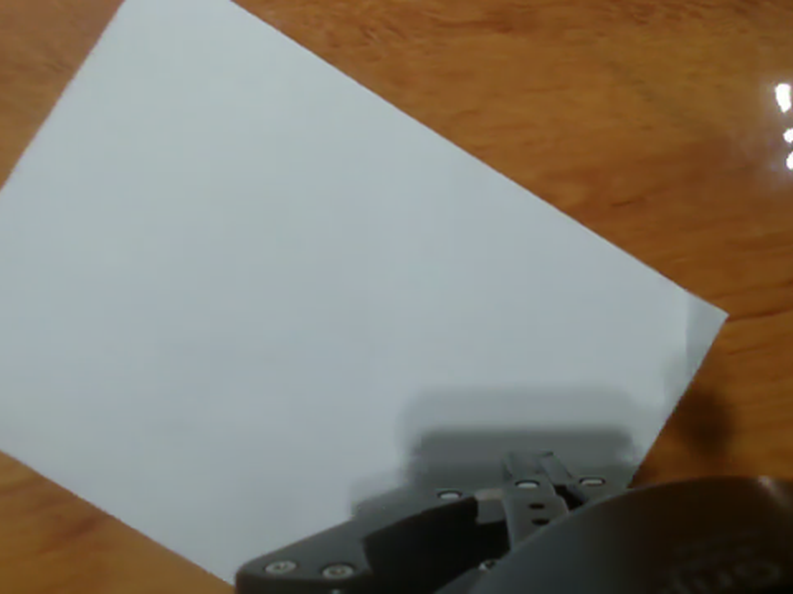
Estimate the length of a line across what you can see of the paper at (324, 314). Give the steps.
True size ≈ 21.1 cm
Edges: (176, 550), (437, 137)
Apparent size = √((437 - 176)² + (550 - 137)²) = 489 px
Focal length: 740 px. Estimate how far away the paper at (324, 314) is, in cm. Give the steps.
Distance = focal length × true size / apparent size = 740 × 21.1 / 489 = 31.9 cm
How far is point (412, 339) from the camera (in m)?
0.329
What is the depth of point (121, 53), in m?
0.319
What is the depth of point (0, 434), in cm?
31.4
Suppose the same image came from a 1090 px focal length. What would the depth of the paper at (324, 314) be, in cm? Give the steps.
Distance = focal length × true size / apparent size = 1090 × 21.1 / 489 = 47.0 cm
